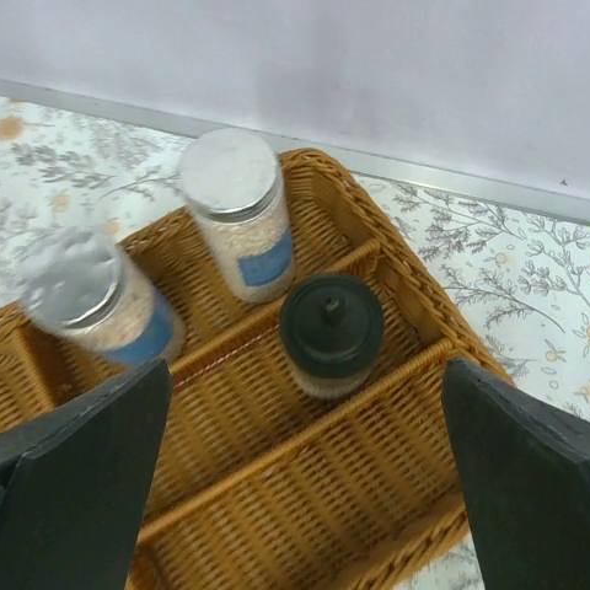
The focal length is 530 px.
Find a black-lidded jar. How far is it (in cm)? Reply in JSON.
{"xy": [332, 314], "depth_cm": 30.3}
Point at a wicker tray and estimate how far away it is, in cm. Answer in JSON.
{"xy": [306, 498], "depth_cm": 38.3}
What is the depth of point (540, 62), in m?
0.358
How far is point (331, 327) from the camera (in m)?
0.307
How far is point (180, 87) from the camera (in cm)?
49.0
